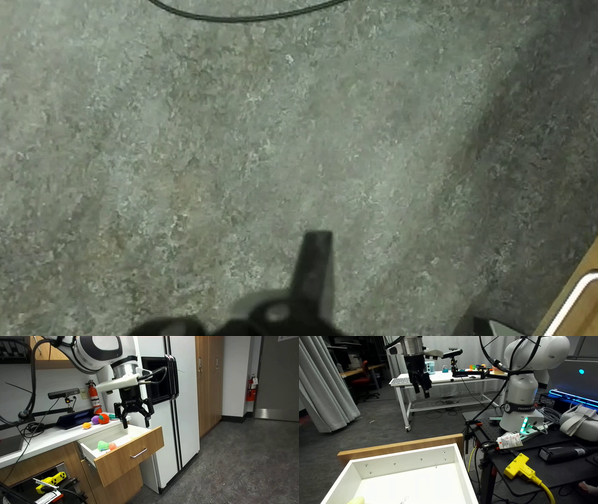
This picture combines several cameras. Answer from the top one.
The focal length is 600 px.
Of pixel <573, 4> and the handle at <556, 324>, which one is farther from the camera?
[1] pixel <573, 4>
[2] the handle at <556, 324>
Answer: 1
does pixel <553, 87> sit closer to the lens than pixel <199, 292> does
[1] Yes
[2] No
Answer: 1
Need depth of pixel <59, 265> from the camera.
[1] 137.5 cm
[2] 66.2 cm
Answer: 1
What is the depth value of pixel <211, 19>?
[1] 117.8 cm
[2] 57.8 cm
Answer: 1
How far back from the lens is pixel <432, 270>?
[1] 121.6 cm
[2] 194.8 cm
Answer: 1
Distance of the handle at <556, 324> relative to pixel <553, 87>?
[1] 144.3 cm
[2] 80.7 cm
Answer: 2
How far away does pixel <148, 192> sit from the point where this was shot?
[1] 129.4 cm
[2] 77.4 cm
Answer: 1
